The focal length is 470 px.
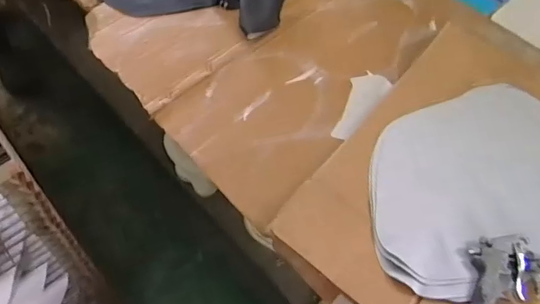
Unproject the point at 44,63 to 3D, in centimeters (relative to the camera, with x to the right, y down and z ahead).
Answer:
(-86.6, -33.9, 175.9)

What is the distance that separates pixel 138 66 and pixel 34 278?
448 millimetres

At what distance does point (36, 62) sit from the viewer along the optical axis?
5.761 ft

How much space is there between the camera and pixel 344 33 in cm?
101.8

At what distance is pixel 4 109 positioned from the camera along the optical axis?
66.93 inches

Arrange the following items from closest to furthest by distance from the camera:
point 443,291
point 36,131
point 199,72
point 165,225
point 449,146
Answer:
1. point 443,291
2. point 449,146
3. point 199,72
4. point 165,225
5. point 36,131

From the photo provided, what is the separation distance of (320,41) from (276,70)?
13.3 centimetres

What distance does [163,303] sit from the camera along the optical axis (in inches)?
54.04

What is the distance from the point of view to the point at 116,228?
142.0cm

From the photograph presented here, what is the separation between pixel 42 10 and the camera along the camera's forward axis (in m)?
1.72

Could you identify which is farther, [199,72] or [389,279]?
[199,72]

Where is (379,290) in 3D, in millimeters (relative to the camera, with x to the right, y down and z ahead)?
(166, 210, 724)

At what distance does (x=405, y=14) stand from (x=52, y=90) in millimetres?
1350

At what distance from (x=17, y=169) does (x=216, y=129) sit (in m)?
0.36

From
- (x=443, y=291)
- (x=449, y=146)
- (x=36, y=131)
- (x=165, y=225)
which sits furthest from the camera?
(x=36, y=131)

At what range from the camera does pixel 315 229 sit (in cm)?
76.0

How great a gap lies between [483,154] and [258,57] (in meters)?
0.46

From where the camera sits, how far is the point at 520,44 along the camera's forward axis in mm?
973

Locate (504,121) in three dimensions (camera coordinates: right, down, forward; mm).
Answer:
(406, -54, 823)

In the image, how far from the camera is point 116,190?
1447 millimetres

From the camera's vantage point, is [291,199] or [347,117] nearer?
[291,199]

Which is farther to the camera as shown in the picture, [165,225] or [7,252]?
[165,225]

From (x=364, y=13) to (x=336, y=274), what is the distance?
0.59 m
